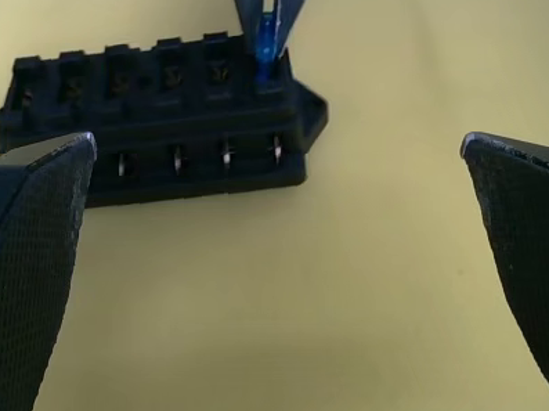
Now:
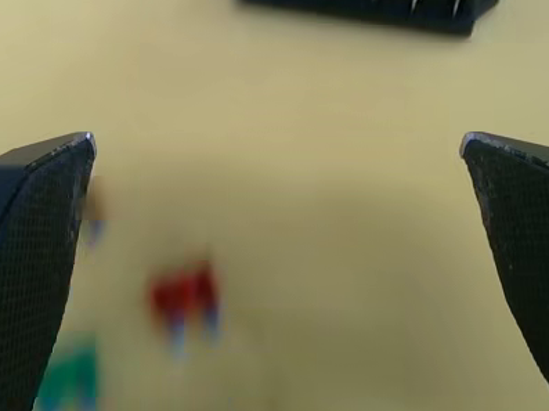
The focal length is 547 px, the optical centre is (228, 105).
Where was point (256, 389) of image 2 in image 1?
out of view
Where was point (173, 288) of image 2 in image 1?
out of view
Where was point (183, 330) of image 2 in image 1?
out of view
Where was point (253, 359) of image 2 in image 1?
out of view
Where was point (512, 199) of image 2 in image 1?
on the gripper
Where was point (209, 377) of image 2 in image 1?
out of view
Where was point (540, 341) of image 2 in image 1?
on the gripper
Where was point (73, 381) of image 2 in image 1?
out of view
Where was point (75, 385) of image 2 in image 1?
out of view
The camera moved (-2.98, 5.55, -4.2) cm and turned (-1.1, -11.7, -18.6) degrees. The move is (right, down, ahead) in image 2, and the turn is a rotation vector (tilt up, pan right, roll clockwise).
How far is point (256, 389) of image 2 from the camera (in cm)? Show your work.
In image 1: out of view, so can't triangulate
Depth ≈ 11.8 cm
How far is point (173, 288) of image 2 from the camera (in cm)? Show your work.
In image 1: out of view, so can't triangulate
Depth ≈ 14.0 cm
